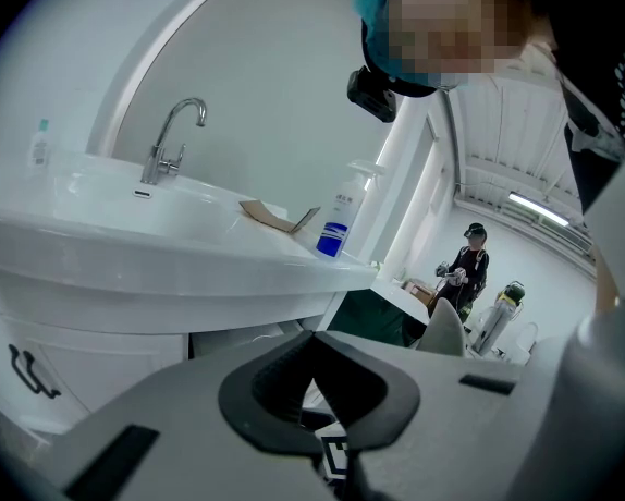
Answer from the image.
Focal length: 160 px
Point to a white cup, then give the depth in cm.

I don't see the white cup anywhere in the frame.

